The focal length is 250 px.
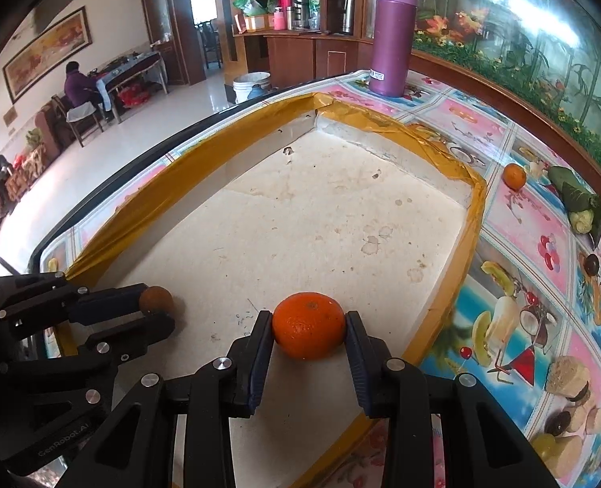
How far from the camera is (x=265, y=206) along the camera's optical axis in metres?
0.185

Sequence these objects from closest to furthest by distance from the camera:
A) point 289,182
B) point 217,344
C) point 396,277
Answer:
point 217,344 → point 396,277 → point 289,182

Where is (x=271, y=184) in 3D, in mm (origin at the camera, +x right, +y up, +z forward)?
(-24, 50, 198)

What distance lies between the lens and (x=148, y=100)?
8.663 ft

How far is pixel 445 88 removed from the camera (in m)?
0.346

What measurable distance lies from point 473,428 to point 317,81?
0.434 m

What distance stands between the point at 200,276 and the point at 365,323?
0.109m

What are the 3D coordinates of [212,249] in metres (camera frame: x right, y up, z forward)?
(-0.062, -0.004, 0.165)

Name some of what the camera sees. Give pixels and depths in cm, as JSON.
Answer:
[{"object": "brown fruit", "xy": [157, 300], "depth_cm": 12.6}, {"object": "orange mandarin", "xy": [309, 331], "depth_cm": 10.0}]

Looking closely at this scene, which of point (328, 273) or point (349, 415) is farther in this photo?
point (328, 273)

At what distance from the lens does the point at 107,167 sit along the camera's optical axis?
1687 mm

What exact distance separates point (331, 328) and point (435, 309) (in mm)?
56

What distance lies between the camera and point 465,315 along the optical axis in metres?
0.130

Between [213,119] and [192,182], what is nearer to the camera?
[192,182]

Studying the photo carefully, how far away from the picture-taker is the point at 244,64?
1585 mm

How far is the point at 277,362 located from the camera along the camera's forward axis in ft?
0.398

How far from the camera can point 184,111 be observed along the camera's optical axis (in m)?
2.154

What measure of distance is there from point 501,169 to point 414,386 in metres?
0.305
